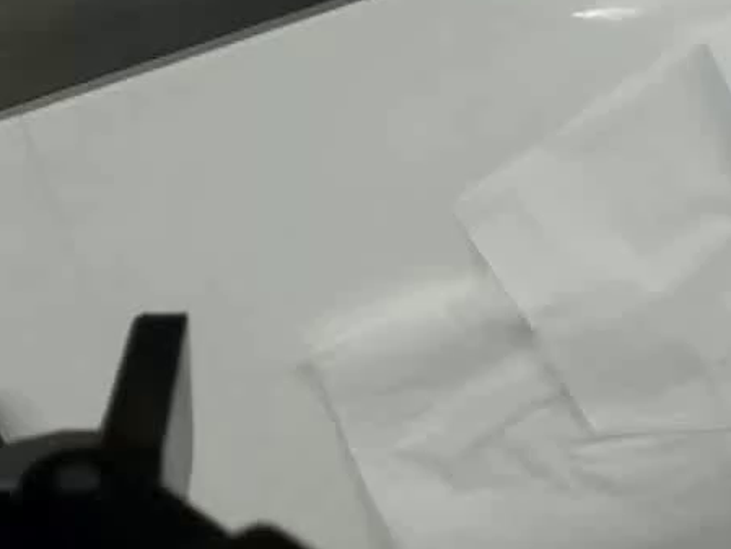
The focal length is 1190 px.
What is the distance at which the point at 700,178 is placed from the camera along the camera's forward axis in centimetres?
49.2

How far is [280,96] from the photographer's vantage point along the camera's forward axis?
17.82 inches

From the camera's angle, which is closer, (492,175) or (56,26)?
(492,175)

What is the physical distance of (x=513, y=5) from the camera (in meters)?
0.46

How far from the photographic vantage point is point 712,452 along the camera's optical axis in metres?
0.52

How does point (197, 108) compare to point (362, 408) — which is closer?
point (197, 108)

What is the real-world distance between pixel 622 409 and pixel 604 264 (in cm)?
6.3

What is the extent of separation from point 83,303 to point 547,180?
18.9cm

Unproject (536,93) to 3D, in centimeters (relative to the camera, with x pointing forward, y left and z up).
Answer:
(47.0, -6.7, 7.1)

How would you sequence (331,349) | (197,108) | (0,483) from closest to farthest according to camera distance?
1. (0,483)
2. (197,108)
3. (331,349)

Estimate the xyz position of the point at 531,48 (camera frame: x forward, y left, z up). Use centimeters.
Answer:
(46.6, -6.4, 8.8)

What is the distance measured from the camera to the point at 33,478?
0.11 meters

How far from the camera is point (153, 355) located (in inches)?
5.53

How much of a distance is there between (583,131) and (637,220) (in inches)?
1.73

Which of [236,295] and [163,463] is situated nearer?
[163,463]

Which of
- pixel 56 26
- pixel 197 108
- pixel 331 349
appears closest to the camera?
pixel 197 108

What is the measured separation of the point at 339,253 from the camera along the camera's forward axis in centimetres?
47.1

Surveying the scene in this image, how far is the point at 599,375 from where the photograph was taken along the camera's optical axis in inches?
19.72

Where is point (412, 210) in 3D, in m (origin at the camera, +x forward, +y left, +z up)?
(0.473, -0.018, 0.025)

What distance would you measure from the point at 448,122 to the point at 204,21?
803mm

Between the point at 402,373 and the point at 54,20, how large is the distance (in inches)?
33.09

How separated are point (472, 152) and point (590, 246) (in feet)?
0.21

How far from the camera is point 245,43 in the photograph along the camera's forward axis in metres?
0.45
